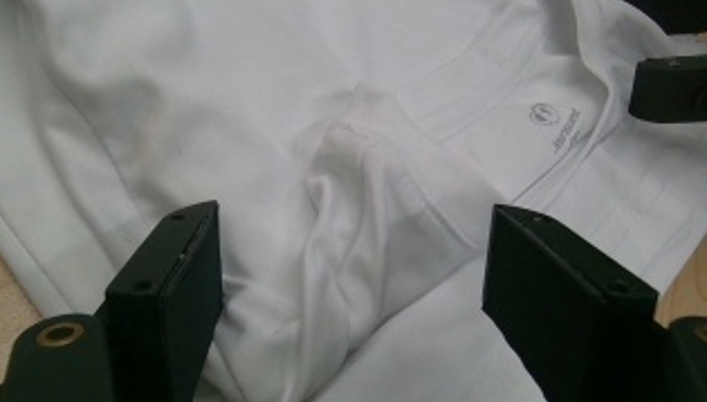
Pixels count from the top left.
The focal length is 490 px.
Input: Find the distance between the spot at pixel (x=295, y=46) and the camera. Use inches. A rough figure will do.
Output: 6
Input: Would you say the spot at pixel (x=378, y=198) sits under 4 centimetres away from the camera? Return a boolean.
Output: False
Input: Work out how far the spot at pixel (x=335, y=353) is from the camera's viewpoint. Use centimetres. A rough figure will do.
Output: 9
